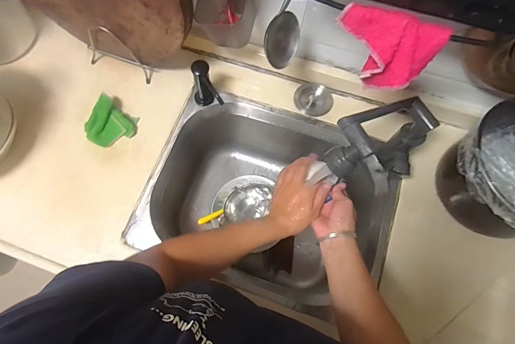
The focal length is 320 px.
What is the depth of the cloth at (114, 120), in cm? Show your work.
Edge pixels: (92, 108), (135, 134)
Real size ≈ 11.2 cm
Size in pixels = √((135 - 92)² + (134 - 108)²) = 50 px
Distance = focal length × real size / size in pixels = 320 × 11.2 / 50 = 71.7 cm
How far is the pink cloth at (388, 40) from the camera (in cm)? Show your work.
Edge pixels: (343, 28), (450, 29)
Real size ≈ 13.7 cm
Size in pixels = √((450 - 343)² + (29 - 28)²) = 107 px
Distance = focal length × real size / size in pixels = 320 × 13.7 / 107 = 41.0 cm
